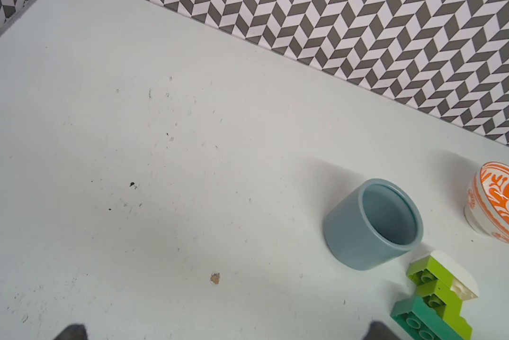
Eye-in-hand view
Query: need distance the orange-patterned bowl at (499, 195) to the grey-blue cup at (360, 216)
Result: 31.4 cm.
